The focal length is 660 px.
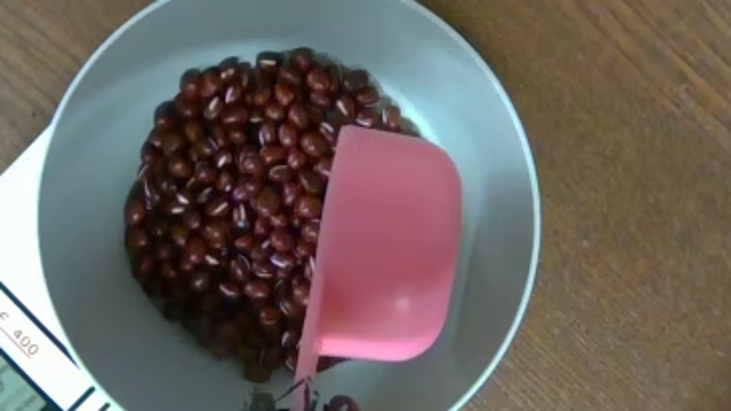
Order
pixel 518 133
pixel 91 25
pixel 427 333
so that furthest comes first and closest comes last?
pixel 91 25
pixel 518 133
pixel 427 333

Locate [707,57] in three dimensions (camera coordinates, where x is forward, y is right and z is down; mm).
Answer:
(251, 127, -55)

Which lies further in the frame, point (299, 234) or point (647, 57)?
point (647, 57)

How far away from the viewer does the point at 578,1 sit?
247 mm

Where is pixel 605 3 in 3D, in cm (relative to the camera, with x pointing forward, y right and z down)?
(24.8, 8.9, -7.5)

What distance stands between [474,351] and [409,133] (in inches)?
2.62

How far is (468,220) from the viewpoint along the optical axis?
0.588 feet

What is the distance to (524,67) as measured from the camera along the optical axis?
246 mm

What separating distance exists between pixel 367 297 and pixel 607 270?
0.155 meters

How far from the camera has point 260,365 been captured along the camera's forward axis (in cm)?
19.1

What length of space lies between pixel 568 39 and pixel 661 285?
0.319ft

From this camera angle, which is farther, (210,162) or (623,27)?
(623,27)

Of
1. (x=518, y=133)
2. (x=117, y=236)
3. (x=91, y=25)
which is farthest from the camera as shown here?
(x=91, y=25)

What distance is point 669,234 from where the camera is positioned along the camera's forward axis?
251 millimetres

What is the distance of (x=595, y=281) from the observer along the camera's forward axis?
24.9cm

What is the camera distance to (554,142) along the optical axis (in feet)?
0.811

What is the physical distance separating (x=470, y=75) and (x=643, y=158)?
11.9cm

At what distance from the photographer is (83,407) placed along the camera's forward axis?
0.216 m

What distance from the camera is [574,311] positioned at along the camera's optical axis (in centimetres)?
24.9

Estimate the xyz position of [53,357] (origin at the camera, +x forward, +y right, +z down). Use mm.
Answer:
(214, -106, 51)

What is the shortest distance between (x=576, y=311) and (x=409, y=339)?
144mm

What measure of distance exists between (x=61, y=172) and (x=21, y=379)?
9.9 centimetres

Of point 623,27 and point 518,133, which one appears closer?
point 518,133
